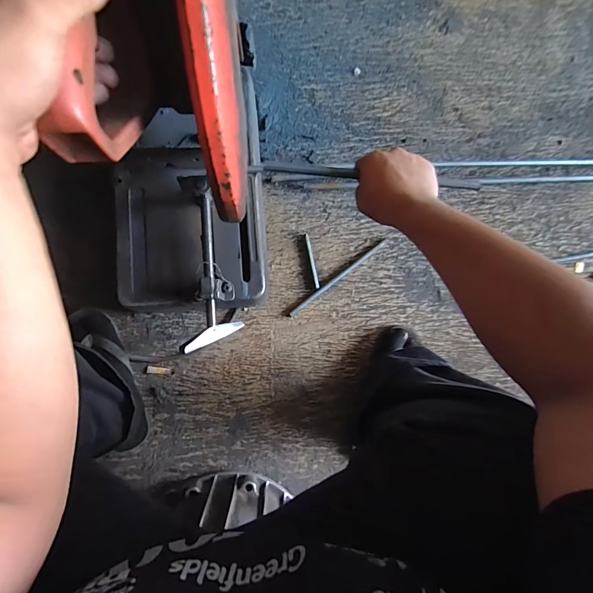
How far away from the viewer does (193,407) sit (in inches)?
25.68

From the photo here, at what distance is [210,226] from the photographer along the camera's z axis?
583 mm

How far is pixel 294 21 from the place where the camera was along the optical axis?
2.445 ft

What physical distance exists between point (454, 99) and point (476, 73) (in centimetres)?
8.3

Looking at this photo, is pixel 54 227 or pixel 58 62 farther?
pixel 54 227

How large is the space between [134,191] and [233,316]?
283mm

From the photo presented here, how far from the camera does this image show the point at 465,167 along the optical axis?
29.33 inches

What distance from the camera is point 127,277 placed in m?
0.595

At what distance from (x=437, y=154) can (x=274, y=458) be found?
69.9 cm

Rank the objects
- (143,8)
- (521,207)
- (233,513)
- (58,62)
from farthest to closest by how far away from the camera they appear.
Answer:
(521,207) → (233,513) → (143,8) → (58,62)

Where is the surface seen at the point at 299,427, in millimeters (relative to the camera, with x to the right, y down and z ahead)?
(5, 251, 669)

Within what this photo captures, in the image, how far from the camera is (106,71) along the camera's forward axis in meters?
0.274

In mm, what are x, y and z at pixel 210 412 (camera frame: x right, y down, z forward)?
(-162, 217, 654)

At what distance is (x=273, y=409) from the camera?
66.7 centimetres

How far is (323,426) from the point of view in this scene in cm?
67.4

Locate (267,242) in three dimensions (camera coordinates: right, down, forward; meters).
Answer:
(-0.058, -0.107, 0.693)

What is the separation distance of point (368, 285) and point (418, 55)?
0.523 m

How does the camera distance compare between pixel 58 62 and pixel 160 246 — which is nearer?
pixel 58 62

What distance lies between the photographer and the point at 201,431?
649mm

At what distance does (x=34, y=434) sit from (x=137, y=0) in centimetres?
36.4

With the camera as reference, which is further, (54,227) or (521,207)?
(521,207)

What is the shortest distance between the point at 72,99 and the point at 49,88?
0.016 m

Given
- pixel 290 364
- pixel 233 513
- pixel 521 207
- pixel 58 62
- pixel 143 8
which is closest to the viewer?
pixel 58 62
